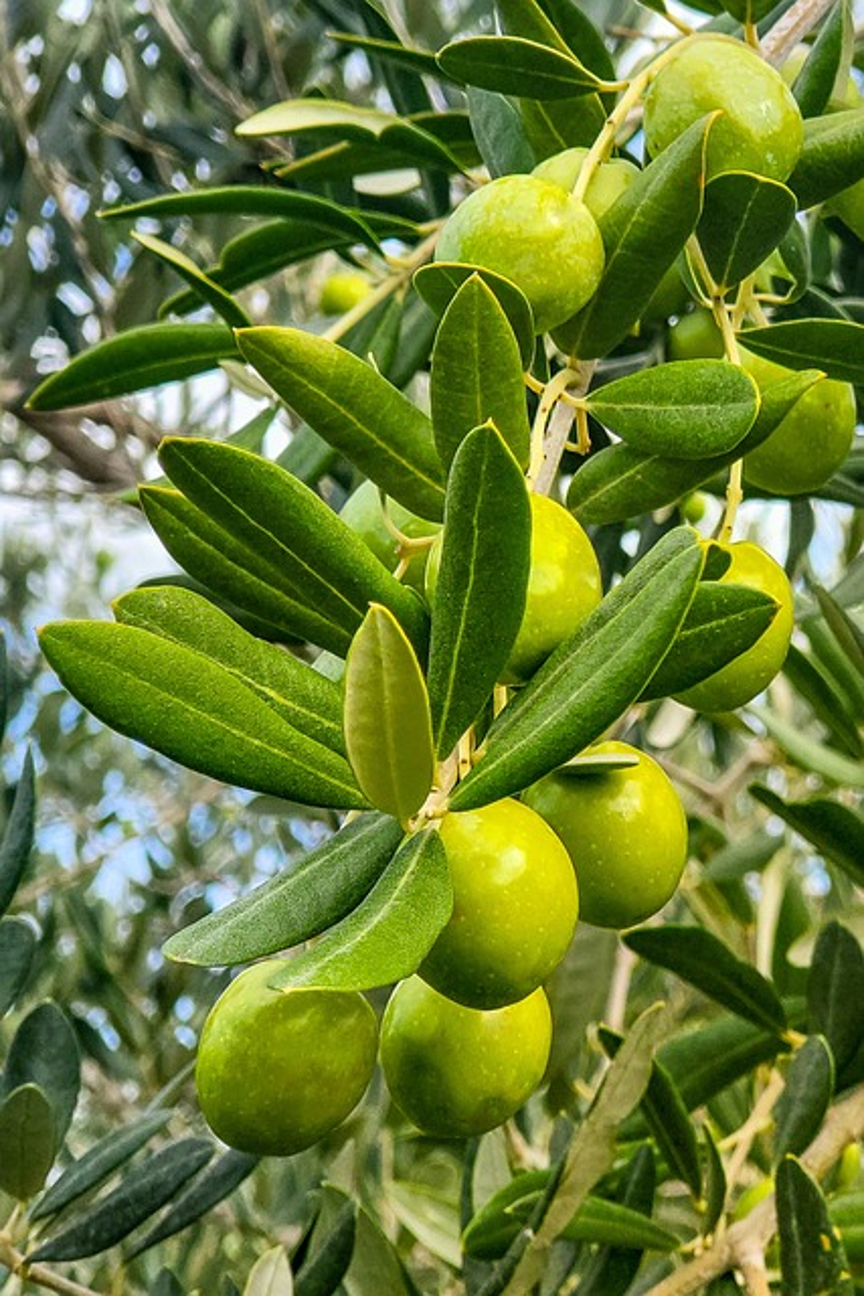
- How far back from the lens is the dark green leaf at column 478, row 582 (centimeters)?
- 30.0 centimeters
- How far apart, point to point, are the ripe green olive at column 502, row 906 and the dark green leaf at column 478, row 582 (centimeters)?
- 4.1 centimeters
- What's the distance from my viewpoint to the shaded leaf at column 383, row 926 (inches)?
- 11.0 inches
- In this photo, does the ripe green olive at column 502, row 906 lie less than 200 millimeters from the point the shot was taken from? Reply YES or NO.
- NO
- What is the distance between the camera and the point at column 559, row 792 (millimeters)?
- 337 millimeters
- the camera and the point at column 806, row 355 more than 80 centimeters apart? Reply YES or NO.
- NO
